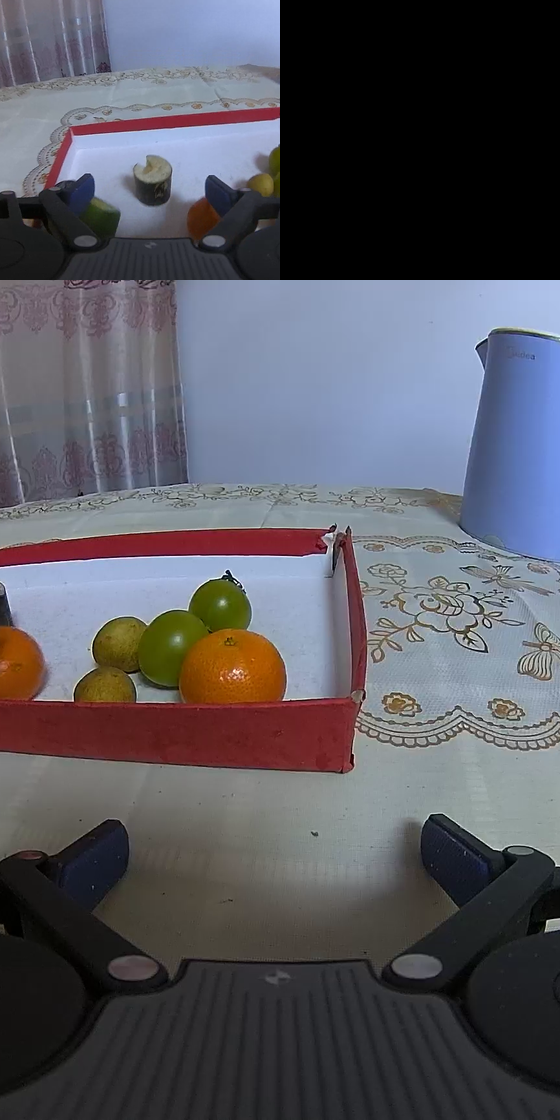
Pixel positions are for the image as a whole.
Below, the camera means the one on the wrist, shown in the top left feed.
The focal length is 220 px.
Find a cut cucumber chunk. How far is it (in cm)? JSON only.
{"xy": [152, 184], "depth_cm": 17.8}
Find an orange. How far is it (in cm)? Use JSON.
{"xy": [200, 219], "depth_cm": 14.5}
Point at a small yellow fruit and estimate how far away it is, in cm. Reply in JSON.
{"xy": [261, 184], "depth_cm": 17.6}
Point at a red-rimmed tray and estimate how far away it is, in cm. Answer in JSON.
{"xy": [174, 121], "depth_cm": 27.6}
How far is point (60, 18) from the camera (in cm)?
94.4
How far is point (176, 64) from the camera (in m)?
1.147
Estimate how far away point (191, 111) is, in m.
0.358
